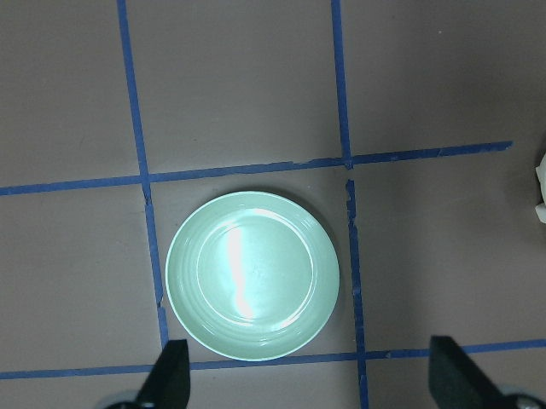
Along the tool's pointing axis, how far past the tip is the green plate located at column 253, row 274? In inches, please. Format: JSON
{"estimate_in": 12.5}
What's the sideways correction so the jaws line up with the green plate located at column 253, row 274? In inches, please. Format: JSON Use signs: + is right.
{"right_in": -1.5}
